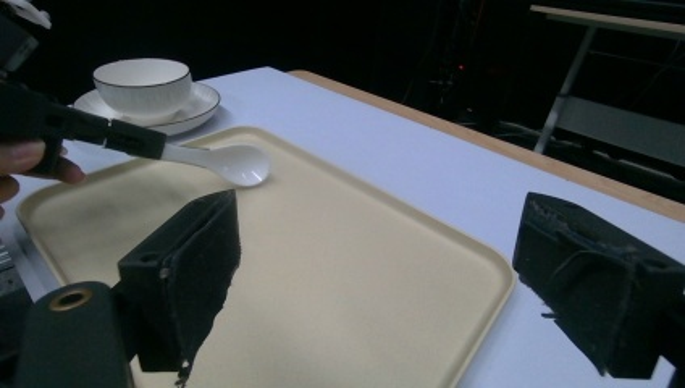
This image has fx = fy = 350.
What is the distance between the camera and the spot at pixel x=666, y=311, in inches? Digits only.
2.4

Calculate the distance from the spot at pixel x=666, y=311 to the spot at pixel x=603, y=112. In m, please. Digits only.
1.888

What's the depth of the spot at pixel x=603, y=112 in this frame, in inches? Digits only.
60.8

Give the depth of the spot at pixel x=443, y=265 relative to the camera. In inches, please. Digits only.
11.9

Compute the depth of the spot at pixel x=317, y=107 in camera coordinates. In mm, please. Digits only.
578

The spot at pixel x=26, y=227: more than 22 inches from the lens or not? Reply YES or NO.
NO

